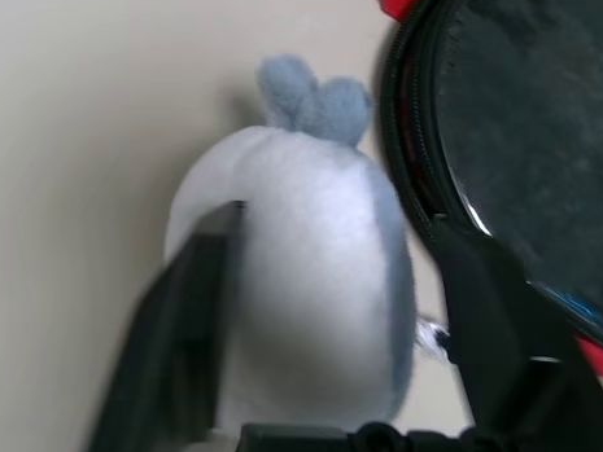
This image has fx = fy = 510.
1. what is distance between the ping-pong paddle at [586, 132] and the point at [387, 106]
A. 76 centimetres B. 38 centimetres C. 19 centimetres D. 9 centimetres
D. 9 centimetres
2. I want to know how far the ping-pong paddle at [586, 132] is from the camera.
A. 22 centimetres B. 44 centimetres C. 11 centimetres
A. 22 centimetres
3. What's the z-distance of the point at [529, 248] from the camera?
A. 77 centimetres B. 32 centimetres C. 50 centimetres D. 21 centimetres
D. 21 centimetres
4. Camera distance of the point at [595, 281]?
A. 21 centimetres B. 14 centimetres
A. 21 centimetres
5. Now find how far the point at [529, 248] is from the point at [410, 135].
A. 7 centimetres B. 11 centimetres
A. 7 centimetres
